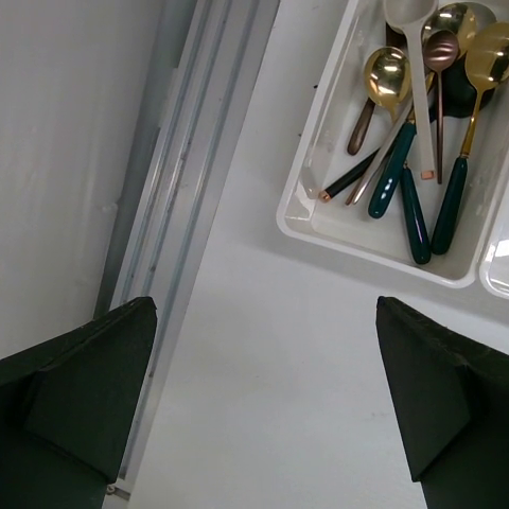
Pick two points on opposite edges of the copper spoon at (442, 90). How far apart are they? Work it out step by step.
True span ≈ 12.1 cm
Edges: (442, 31), (442, 182)
Apparent span = 182 - 31 = 151 px
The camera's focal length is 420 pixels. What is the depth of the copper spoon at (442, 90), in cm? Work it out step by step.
Depth = focal length × true span / apparent span = 420 × 12.1 / 151 = 33.7 cm
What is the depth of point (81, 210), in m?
0.433
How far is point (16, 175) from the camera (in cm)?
34.1
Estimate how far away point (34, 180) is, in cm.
36.1
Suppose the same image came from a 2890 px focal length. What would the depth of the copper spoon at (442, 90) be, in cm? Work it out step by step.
Depth = focal length × true span / apparent span = 2890 × 12.1 / 151 = 231.6 cm
